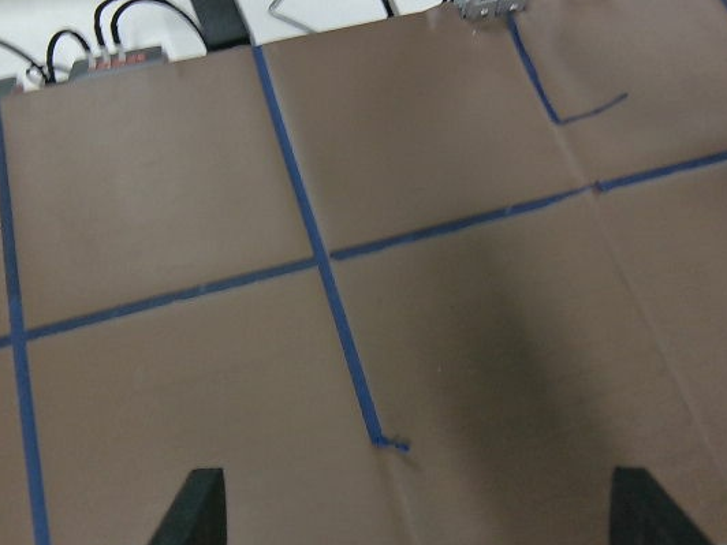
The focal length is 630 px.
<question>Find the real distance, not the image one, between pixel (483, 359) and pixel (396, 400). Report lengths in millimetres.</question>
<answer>75 millimetres</answer>
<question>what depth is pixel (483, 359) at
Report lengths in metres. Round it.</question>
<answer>0.49 metres</answer>
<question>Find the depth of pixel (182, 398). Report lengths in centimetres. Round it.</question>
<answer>47 centimetres</answer>
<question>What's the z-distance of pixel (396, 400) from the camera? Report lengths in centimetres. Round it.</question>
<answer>48 centimetres</answer>
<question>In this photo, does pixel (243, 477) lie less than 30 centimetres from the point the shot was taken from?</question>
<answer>no</answer>
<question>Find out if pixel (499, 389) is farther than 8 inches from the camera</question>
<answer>yes</answer>
